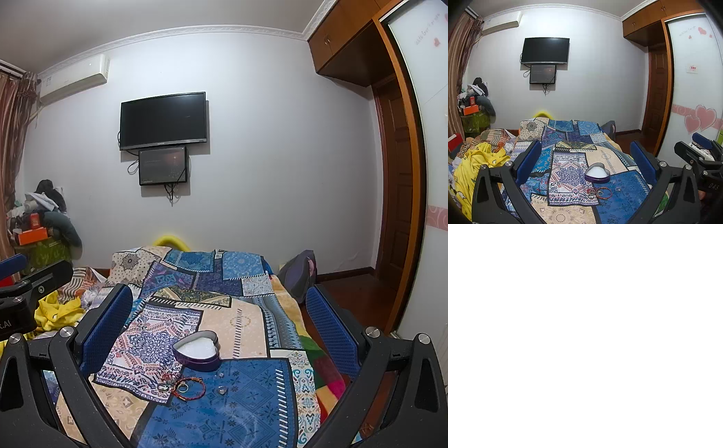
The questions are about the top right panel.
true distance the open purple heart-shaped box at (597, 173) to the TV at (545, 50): 161.9 cm
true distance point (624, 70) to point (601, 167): 187.7 cm
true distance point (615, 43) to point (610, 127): 155.5 cm
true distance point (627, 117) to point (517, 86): 214.2 cm
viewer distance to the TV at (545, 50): 131.0 cm
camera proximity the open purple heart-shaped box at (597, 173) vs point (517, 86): The open purple heart-shaped box at (597, 173)
